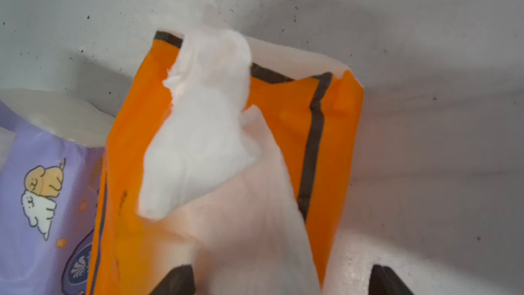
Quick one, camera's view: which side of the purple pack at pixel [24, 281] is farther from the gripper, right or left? left
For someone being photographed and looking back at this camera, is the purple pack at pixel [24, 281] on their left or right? right
